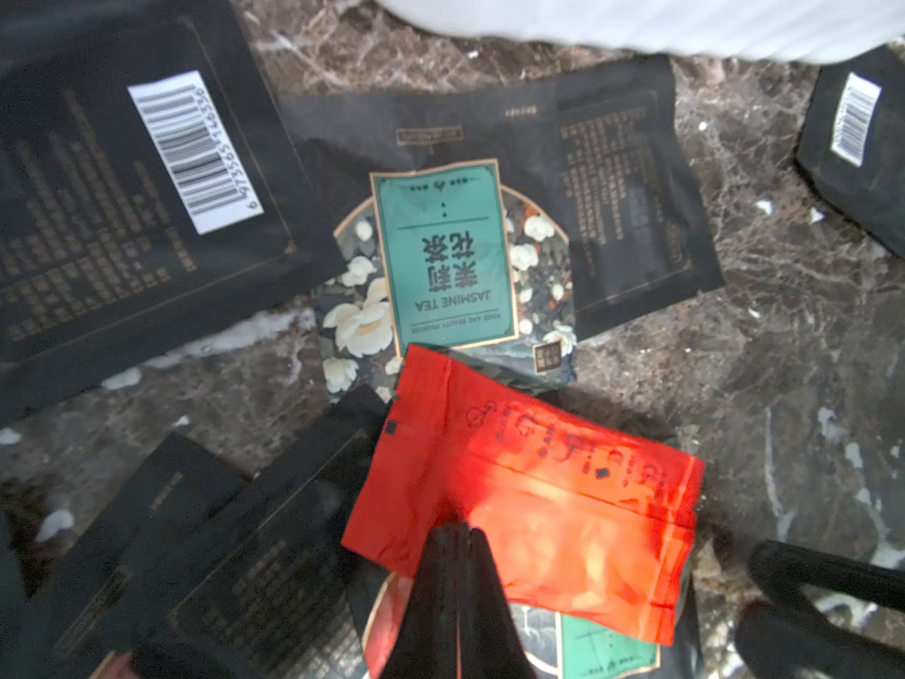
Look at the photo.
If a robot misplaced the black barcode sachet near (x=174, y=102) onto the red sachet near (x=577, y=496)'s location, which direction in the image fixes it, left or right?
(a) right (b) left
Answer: b
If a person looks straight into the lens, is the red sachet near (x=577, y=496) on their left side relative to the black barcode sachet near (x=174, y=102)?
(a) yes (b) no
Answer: a
